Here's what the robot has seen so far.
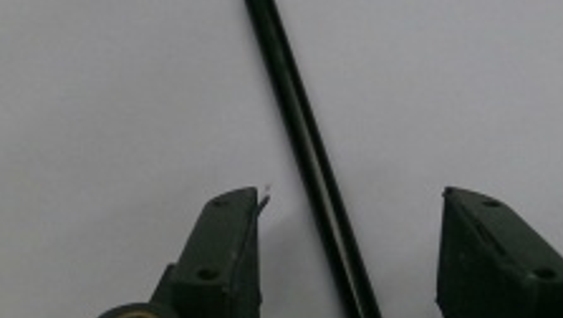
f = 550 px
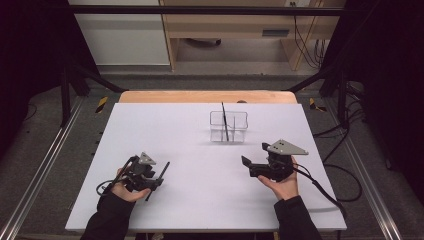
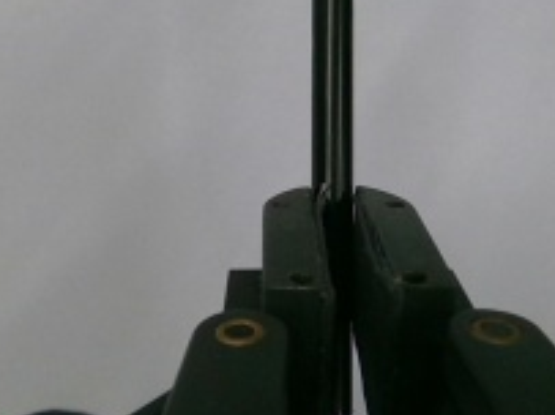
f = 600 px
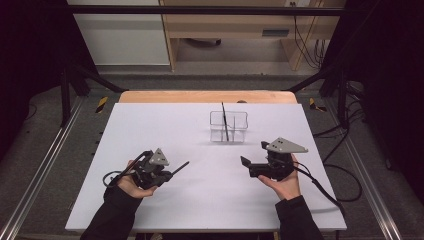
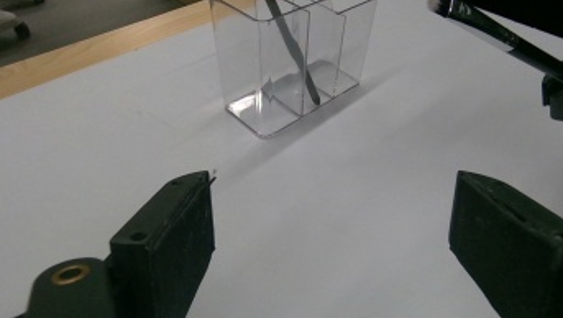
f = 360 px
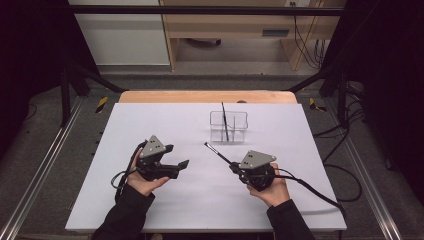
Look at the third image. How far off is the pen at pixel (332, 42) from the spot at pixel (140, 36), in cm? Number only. 12.3
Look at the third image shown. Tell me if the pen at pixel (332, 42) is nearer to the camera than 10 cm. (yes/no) yes
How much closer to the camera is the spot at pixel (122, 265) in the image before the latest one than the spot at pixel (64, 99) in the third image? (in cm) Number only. 12.2
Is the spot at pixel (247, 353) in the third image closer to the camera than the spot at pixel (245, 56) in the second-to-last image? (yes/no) yes
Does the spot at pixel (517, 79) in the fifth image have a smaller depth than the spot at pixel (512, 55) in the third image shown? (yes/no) no
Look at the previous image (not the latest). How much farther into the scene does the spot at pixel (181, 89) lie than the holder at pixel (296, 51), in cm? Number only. 8.3
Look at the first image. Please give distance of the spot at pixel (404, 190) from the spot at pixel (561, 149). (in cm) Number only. 3.9
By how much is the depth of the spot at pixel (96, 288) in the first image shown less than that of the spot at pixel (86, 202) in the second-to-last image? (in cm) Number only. 13.1
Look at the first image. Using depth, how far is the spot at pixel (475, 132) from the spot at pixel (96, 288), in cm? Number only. 9.5
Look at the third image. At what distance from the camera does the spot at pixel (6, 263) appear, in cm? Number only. 17.6
